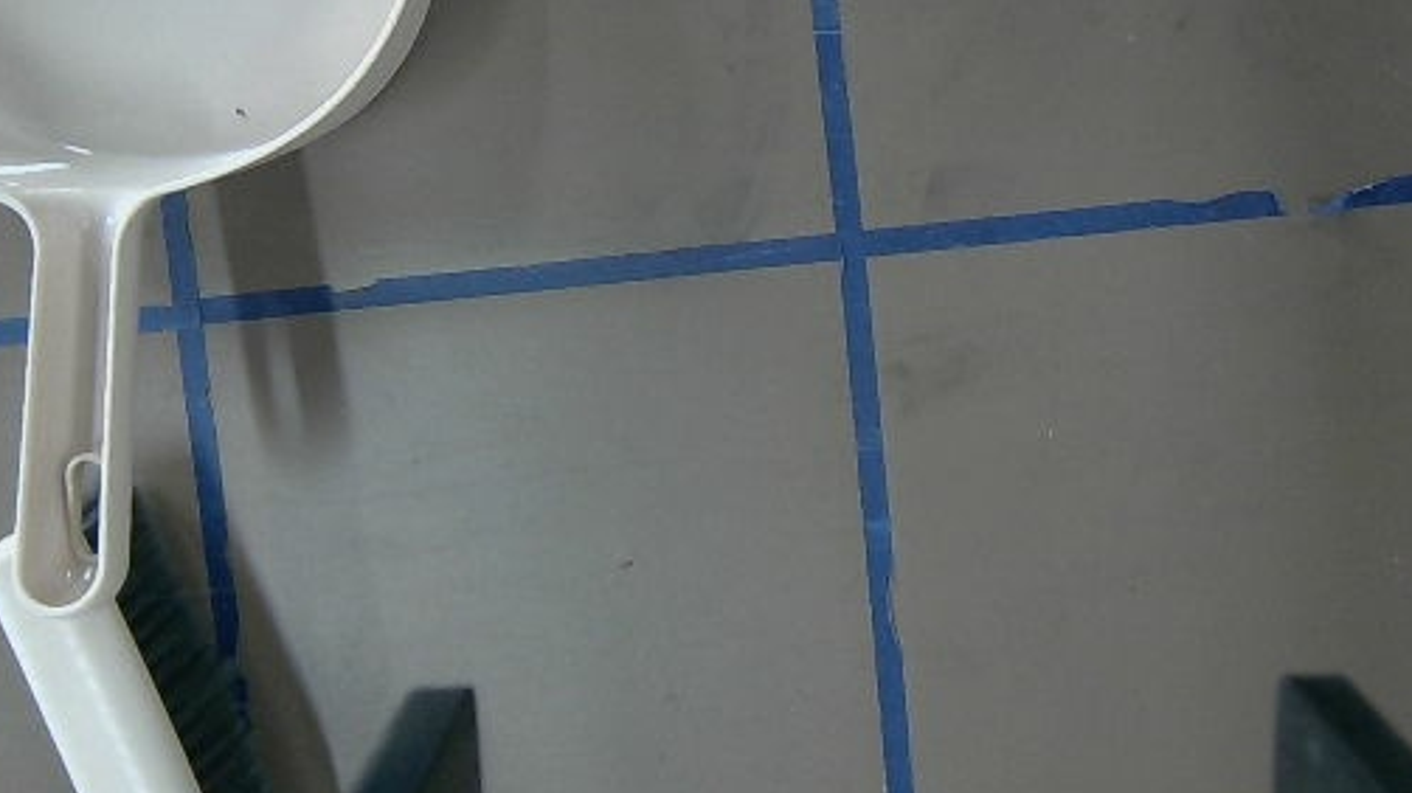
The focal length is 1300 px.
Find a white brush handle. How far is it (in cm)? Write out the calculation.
Location: (97, 695)
Edge pixels: (55, 737), (155, 692)
Span in the image = sqrt((155 - 55)^2 + (737 - 692)^2) = 110 px
Actual span: about 3.5 cm
Distance = focal length * actual span / span in the image = 1300 * 3.5 / 110 = 41.4 cm
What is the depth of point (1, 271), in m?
0.476
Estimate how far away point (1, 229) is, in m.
0.475
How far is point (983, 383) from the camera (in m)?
0.470
